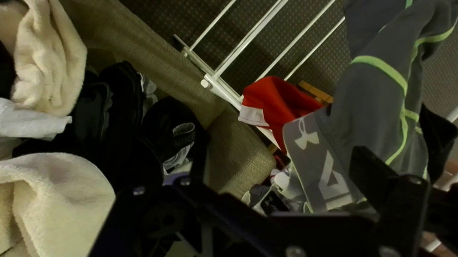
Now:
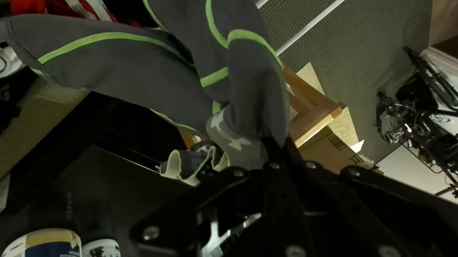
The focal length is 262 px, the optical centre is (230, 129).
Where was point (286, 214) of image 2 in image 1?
on the gripper
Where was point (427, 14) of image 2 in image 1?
out of view
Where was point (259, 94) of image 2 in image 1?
moved
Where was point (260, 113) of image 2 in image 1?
moved
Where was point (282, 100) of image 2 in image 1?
moved
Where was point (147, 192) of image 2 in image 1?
out of view
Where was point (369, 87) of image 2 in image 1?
out of view
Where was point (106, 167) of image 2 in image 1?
out of view
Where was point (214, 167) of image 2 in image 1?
moved
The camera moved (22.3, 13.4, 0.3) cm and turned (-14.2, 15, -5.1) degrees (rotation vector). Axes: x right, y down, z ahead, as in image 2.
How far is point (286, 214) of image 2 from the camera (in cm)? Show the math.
Same point in image 1: it moves with the camera, so can't triangulate
Estimated depth: about 8.7 cm
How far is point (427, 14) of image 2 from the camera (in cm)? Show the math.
Same point in image 1: out of view, so can't triangulate
Estimated depth: about 250.5 cm
